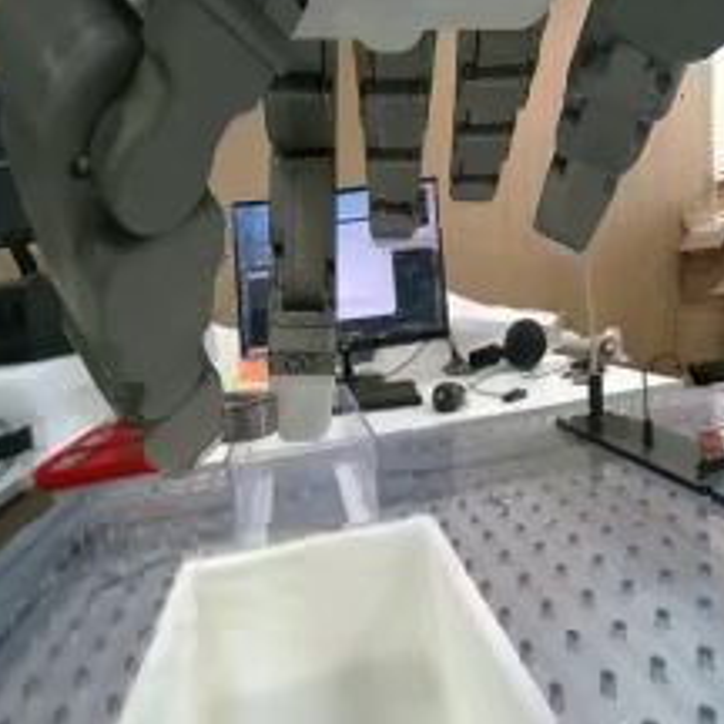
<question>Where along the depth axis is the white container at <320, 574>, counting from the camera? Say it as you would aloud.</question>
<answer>Nineteen centimetres.</answer>
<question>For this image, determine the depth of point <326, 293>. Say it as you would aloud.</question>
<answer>Fourteen centimetres.</answer>
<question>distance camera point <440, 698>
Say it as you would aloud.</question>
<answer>Eighteen centimetres.</answer>
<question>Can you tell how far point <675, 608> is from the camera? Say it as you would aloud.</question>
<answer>Twenty-three centimetres.</answer>
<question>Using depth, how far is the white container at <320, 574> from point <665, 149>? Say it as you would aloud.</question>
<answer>Three hundred sixty-nine centimetres.</answer>
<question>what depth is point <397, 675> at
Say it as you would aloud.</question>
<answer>Nineteen centimetres.</answer>
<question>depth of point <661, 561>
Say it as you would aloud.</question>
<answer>Twenty-seven centimetres.</answer>
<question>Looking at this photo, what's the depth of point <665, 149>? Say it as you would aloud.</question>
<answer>Three hundred four centimetres.</answer>
